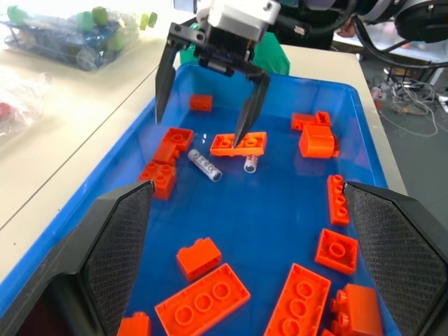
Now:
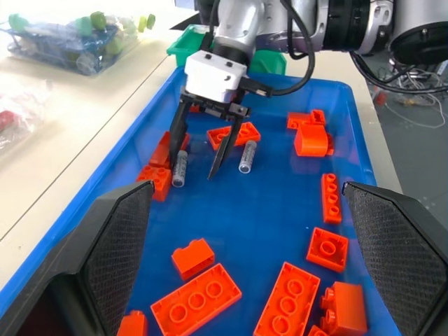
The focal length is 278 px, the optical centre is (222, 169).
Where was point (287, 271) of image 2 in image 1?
[296, 273]
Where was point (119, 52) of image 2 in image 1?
[120, 49]
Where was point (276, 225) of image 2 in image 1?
[283, 226]
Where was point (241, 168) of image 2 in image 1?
[246, 167]
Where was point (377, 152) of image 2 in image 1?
[382, 155]
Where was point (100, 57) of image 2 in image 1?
[101, 53]
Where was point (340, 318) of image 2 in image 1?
[354, 322]
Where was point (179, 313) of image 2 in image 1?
[185, 315]
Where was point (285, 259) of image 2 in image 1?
[294, 260]
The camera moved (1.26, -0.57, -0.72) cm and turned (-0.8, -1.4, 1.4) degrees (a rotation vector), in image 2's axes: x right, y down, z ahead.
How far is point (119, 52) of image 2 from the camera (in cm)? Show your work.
Match in image 1: (120, 49)
Lens distortion: small
With the camera's turn undone = (120, 49) rotated by (0.8, 1.4, -1.4) degrees = (124, 48)
Parallax in x = 124 - 119 = 5 px, too small to triangulate
Depth by eye ≈ 54.8 cm
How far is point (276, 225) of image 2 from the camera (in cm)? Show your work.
Match in image 1: (283, 226)
Lens distortion: small
With the camera's turn undone = (283, 226) rotated by (0.8, 1.4, -1.4) degrees = (291, 221)
Parallax in x = 291 - 276 = 15 px
Pixels from centre = 291 - 222 = 69 px
Depth = (focal length × move right - pixels from centre × move ahead) / parallax = (278 × 1.26 - 69 × (-0.72)) / 15 = (350.28 - (-49.68)) / 15 = 399.96 / 15 = 26.7 cm
